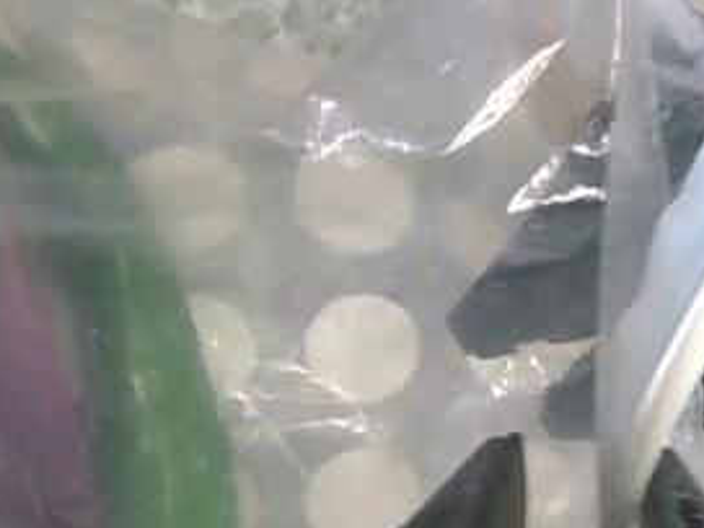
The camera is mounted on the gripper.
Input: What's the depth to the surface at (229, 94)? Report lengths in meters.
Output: around 0.324 metres
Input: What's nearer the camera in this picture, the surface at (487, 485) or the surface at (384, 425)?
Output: the surface at (487, 485)
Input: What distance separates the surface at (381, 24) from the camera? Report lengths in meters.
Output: around 0.340 metres
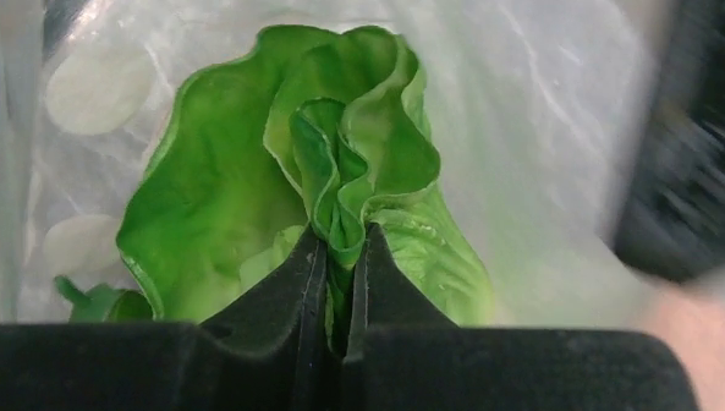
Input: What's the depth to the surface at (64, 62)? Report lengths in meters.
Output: around 0.246 metres
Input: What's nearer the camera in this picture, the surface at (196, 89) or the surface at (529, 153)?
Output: the surface at (196, 89)
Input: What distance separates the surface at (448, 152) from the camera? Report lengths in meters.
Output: around 0.311 metres
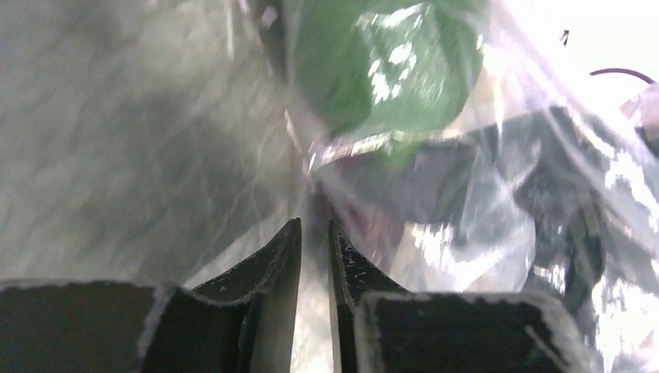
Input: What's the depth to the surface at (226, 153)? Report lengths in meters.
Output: around 0.130 metres
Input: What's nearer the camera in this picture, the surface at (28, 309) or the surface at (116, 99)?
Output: the surface at (28, 309)
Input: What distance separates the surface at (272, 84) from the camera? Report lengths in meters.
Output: around 0.136 metres
